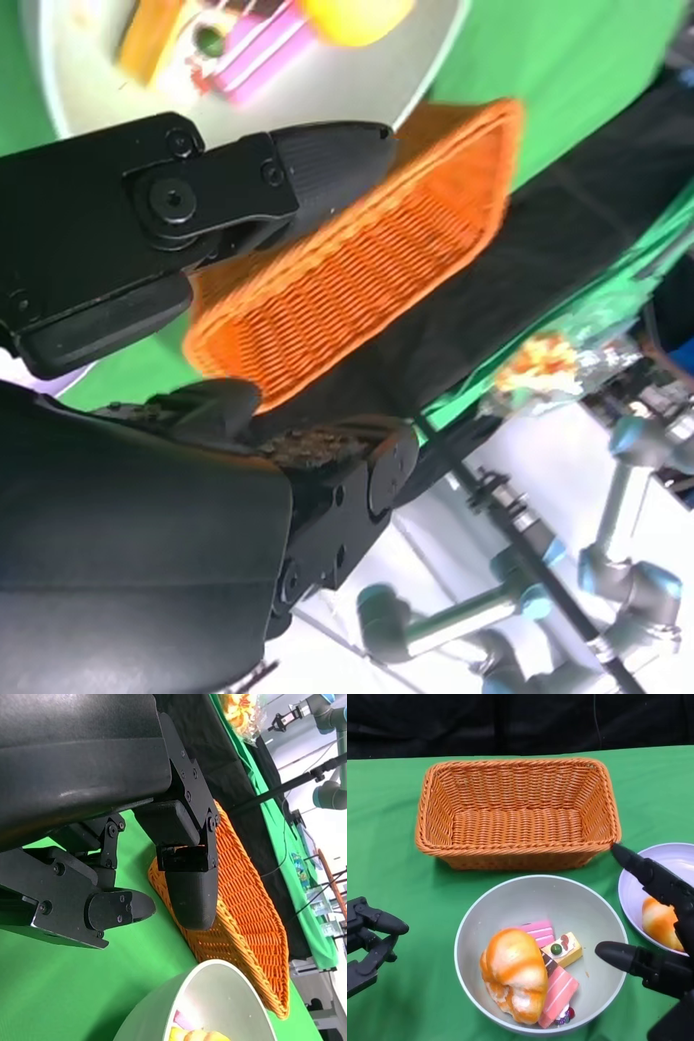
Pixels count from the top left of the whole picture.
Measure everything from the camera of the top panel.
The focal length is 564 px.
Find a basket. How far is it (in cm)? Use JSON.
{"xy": [367, 275], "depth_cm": 51.7}
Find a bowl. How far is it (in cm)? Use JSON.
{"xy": [324, 90], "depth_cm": 33.0}
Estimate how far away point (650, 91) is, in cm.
95.9
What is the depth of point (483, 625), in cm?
127.0
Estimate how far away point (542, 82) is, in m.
0.533
